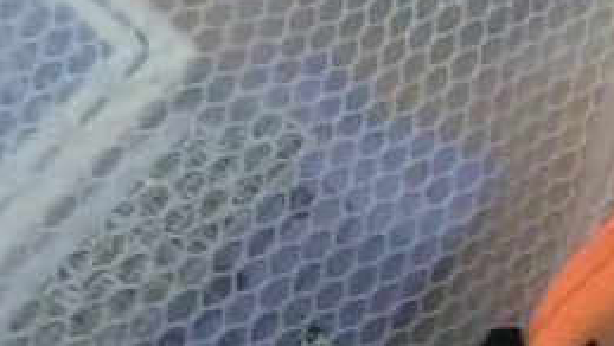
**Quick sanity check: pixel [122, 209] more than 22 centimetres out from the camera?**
No.

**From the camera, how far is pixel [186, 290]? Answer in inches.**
5

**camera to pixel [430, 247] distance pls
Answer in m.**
0.11

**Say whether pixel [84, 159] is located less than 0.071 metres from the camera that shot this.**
No.

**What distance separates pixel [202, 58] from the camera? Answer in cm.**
13

